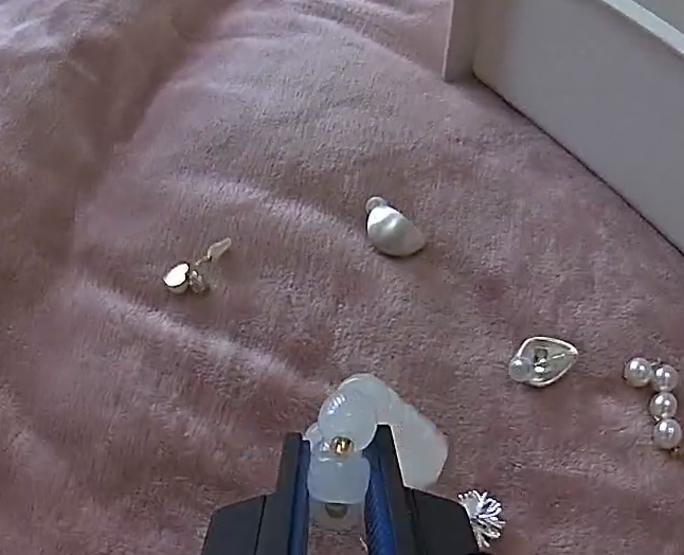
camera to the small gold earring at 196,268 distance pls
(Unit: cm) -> 26.2 cm
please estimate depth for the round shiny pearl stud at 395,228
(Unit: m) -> 0.269 m
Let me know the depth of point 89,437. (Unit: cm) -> 21.7 cm
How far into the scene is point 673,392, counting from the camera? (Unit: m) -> 0.243 m
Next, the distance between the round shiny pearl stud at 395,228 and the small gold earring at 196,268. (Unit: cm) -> 8.4 cm
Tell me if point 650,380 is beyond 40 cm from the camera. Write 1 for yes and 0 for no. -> 0
